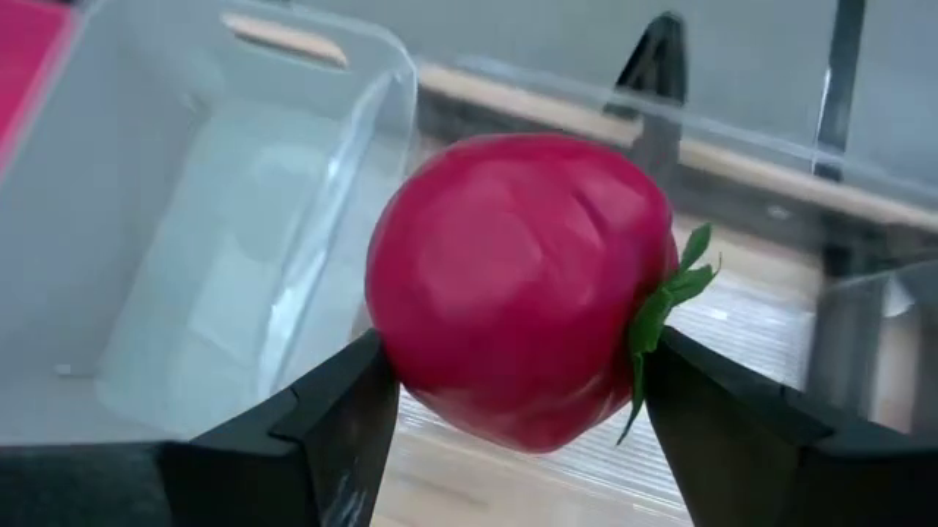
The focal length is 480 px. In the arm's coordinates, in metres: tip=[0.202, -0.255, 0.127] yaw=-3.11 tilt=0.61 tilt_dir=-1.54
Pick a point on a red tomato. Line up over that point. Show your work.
Red tomato: pixel (522, 253)
Where the gripper would land: (520, 347)
Offset right in the image ≈ -0.003 m
Offset up in the image ≈ 0.012 m
Image right, in the arm's axes = (cos(yaw), sin(yaw)) = (cos(-3.11), sin(-3.11)) = (-1.000, -0.032)
Image up, in the arm's axes = (-sin(yaw), cos(yaw)) = (0.032, -1.000)
Move = offset right × image right + offset up × image up = -0.003 × (-1.000, -0.032) + 0.012 × (0.032, -1.000) = (0.003, -0.012) m
New position = tip + move = (0.202, -0.255) + (0.003, -0.012) = (0.205, -0.267) m
Length of the move = √(0.003² + (-0.012)²) = 0.012 m
Already lined up (within 0.02 m)? 0.012 < 0.02, so yes
